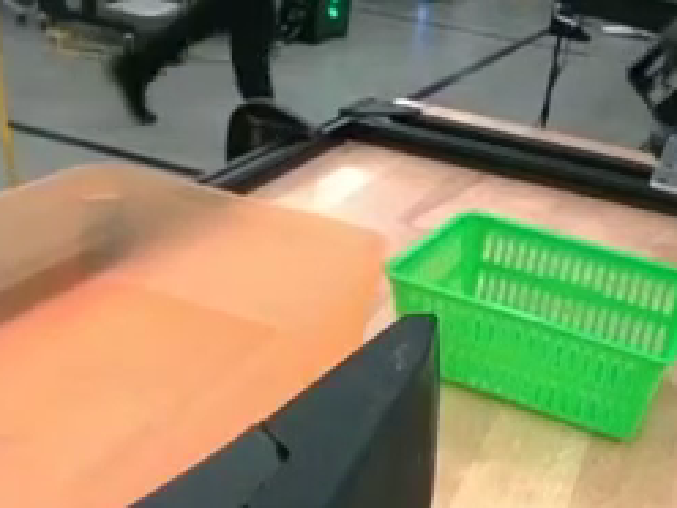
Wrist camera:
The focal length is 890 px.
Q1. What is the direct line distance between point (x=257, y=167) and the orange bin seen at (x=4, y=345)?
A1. 273 millimeters

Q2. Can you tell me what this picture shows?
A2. A translucent orange bin and a bright green plastic basket sit on a light wooden table with a dark gripper part in the foreground, while a person's legs and some equipment are visible behind.

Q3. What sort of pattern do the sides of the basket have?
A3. Its sides have rows of narrow upright slots.

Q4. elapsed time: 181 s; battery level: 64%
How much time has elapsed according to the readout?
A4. The elapsed time is 181 s.

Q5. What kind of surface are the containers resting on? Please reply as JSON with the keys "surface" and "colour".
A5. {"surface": "wood-look tabletop", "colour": "light brown"}

